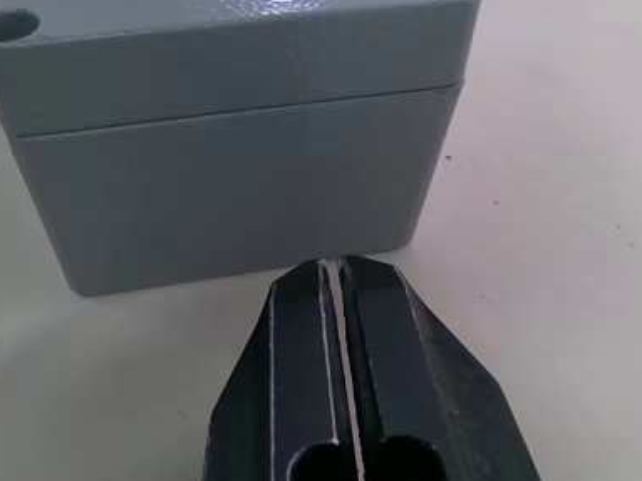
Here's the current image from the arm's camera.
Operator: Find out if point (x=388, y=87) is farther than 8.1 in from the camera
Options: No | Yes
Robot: No
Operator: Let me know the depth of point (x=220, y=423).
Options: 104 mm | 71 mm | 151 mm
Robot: 71 mm
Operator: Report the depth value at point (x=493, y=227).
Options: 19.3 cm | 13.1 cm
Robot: 13.1 cm
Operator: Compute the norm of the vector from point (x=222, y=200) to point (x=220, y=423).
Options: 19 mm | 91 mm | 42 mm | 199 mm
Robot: 42 mm
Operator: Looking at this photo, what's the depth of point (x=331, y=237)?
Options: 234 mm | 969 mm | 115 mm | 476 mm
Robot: 115 mm
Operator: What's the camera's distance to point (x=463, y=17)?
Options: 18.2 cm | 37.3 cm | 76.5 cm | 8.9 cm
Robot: 8.9 cm
